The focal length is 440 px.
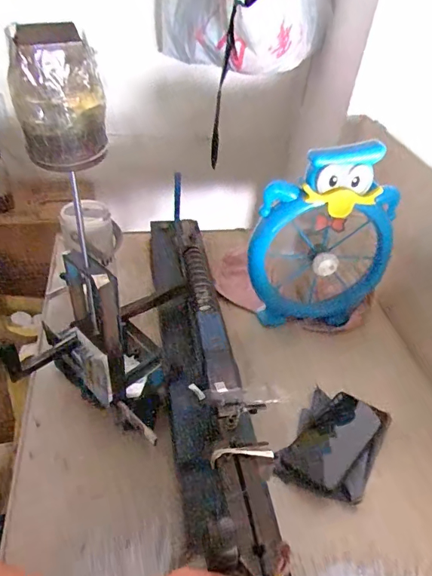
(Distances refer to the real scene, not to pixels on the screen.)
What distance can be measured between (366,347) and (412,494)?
228 mm

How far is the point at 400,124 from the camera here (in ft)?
3.548

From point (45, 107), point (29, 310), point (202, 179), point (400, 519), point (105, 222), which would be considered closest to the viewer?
point (45, 107)

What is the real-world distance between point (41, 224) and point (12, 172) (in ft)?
0.622

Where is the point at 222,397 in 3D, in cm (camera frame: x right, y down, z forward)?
(0.6, 11.3, 44.7)

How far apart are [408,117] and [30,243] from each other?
100.8cm

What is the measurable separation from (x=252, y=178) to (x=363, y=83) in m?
0.494

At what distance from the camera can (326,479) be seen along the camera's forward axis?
0.545 m

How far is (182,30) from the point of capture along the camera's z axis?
90.4 centimetres

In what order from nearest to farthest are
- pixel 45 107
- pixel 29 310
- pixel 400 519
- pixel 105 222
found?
pixel 45 107
pixel 400 519
pixel 105 222
pixel 29 310

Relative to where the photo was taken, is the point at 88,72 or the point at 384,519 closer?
the point at 88,72

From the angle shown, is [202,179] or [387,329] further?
[202,179]

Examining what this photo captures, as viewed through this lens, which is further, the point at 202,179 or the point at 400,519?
the point at 202,179

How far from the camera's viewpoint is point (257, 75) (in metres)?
0.995

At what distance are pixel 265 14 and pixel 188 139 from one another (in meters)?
0.463

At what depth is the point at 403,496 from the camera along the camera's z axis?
628mm

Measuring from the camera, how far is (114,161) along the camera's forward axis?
1.241 meters

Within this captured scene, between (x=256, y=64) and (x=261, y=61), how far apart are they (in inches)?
0.49

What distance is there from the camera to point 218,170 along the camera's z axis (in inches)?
52.20

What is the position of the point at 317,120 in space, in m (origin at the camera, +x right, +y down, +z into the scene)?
(0.274, -0.451, 1.200)

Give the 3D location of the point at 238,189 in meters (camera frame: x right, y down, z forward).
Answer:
(0.071, -0.307, 1.387)

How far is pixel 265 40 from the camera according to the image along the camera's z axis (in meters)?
0.854

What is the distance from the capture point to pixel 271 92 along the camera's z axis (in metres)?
1.078
